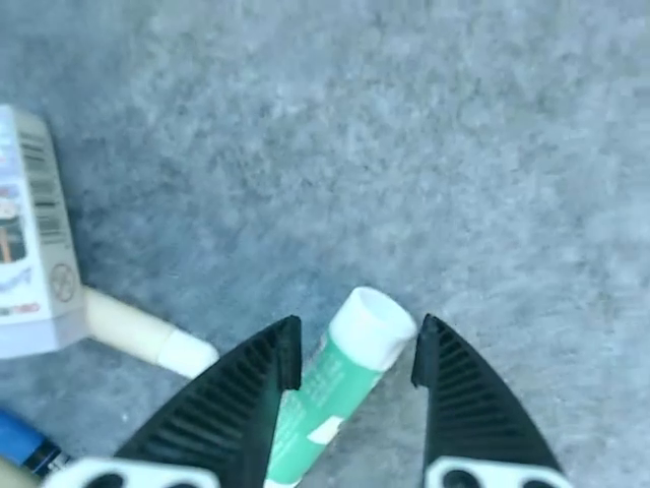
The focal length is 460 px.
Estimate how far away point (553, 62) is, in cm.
10.4
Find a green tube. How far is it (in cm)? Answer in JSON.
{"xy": [330, 390], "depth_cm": 11.7}
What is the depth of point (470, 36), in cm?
10.4
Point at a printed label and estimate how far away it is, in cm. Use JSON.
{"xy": [30, 234], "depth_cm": 10.8}
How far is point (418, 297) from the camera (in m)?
0.126
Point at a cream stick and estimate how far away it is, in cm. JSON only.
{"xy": [143, 329], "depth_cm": 12.9}
